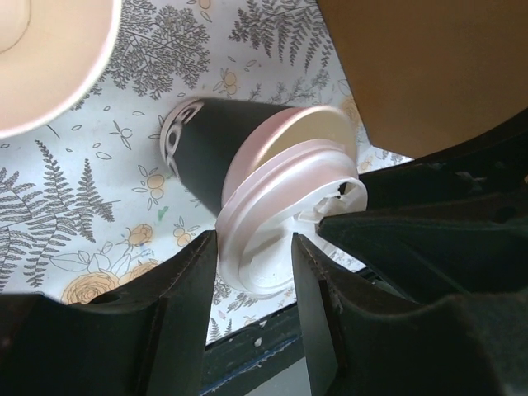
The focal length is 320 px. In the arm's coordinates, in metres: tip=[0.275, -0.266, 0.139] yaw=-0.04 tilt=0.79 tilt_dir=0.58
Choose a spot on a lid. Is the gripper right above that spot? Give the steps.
Lid: pixel (283, 200)
Spot straight below the gripper: (254, 240)
Error right in the picture ≈ 0.006 m
Error up in the picture ≈ 0.022 m
Picture right, in the arm's axes = (cos(yaw), sin(yaw)) = (cos(-0.04), sin(-0.04)) = (0.999, -0.040)
Picture up, in the arm's axes = (-sin(yaw), cos(yaw)) = (0.040, 0.999)
Move = error right · picture right + error up · picture up = 0.006 · (0.999, -0.040) + 0.022 · (0.040, 0.999) = (0.007, 0.022) m
Target = tip + move = (0.275, -0.266) + (0.007, 0.022) = (0.282, -0.244) m
Length of the move = √(0.007² + 0.022²) = 0.023 m
Lined up (within 0.02 m)? 0.023 ≥ 0.02, so no
